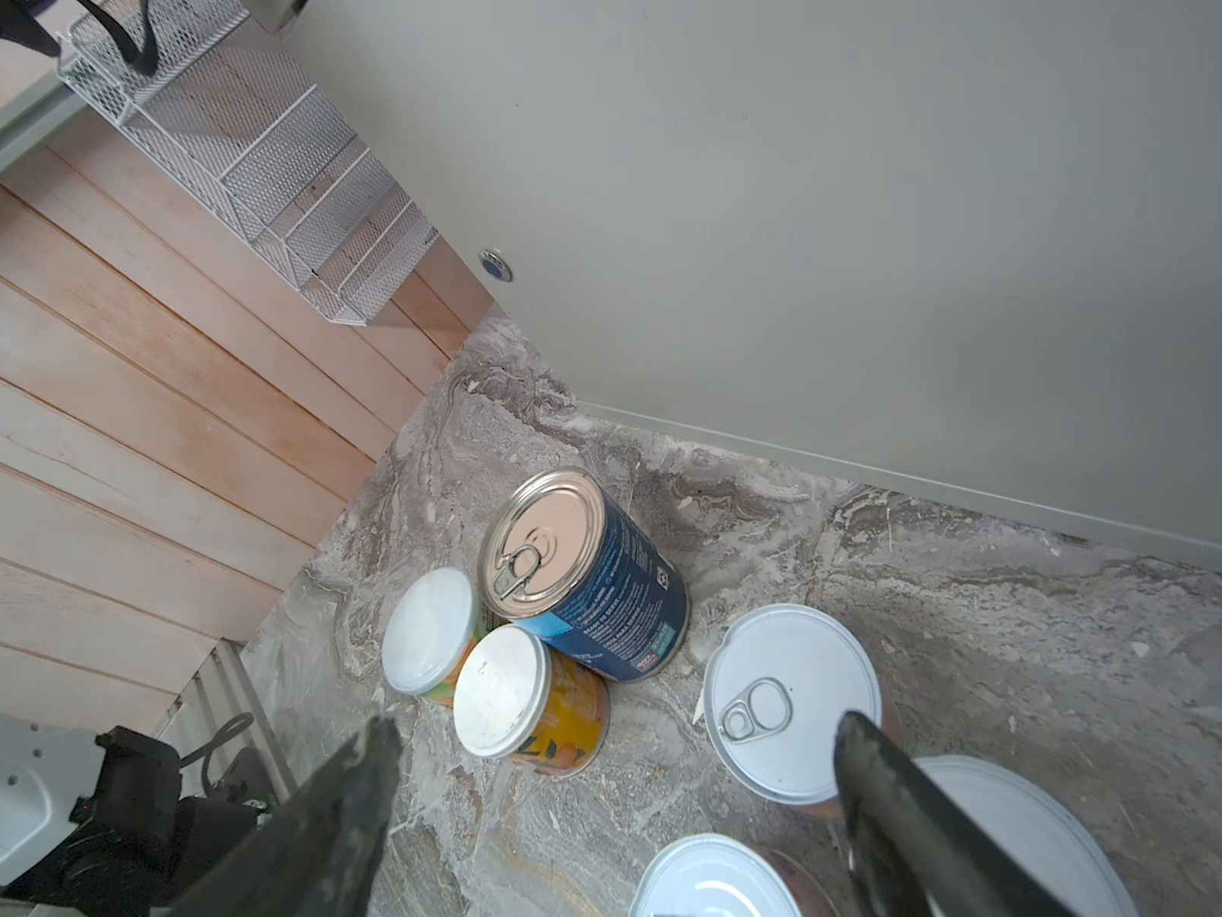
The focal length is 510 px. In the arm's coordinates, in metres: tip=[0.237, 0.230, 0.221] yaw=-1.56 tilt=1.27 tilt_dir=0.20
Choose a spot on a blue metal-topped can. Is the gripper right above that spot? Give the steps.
Blue metal-topped can: pixel (577, 578)
Going straight down, the gripper lands at: (853, 862)
Gap right in the image: about -0.077 m
Gap up in the image: about 0.103 m
Image right, in the arm's axes = (cos(yaw), sin(yaw)) = (cos(-1.56), sin(-1.56)) = (0.011, -1.000)
Image up, in the arm's axes = (-sin(yaw), cos(yaw)) = (1.000, 0.011)
Move = gap right * image right + gap up * image up = -0.077 * (0.011, -1.000) + 0.103 * (1.000, 0.011) = (0.102, 0.078) m
New position = tip + move = (0.237, 0.230) + (0.102, 0.078) = (0.339, 0.308) m
Distance to move = sqrt(0.102^2 + 0.078^2) = 0.128 m
Lined up (within 0.02 m)? 0.128 >= 0.02, so no
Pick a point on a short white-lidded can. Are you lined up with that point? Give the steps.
Short white-lidded can: pixel (791, 673)
Going straight down, the gripper lands at: (853, 862)
Gap right in the image: about 0.005 m, after correcting for the viewing angle (in raw pixels, the point is left of the landing spot)
Gap up in the image: about 0.057 m
Image right, in the arm's axes = (cos(yaw), sin(yaw)) = (cos(-1.56), sin(-1.56)) = (0.011, -1.000)
Image up, in the arm's axes = (-sin(yaw), cos(yaw)) = (1.000, 0.011)
Move = gap right * image right + gap up * image up = 0.005 * (0.011, -1.000) + 0.057 * (1.000, 0.011) = (0.057, -0.004) m
New position = tip + move = (0.237, 0.230) + (0.057, -0.004) = (0.294, 0.226) m
Distance to move = sqrt(0.057^2 + (-0.004)^2) = 0.057 m
Lined up (within 0.02 m)? 0.057 >= 0.02, so no
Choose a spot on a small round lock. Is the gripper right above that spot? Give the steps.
Small round lock: pixel (490, 259)
Going straight down, the gripper lands at: (853, 862)
Gap right in the image: about -0.105 m
Gap up in the image: about 0.303 m
Image right, in the arm's axes = (cos(yaw), sin(yaw)) = (cos(-1.56), sin(-1.56)) = (0.011, -1.000)
Image up, in the arm's axes = (-sin(yaw), cos(yaw)) = (1.000, 0.011)
Move = gap right * image right + gap up * image up = -0.105 * (0.011, -1.000) + 0.303 * (1.000, 0.011) = (0.302, 0.108) m
New position = tip + move = (0.237, 0.230) + (0.302, 0.108) = (0.539, 0.338) m
Distance to move = sqrt(0.302^2 + 0.108^2) = 0.321 m
Lined up (within 0.02 m)? 0.321 >= 0.02, so no
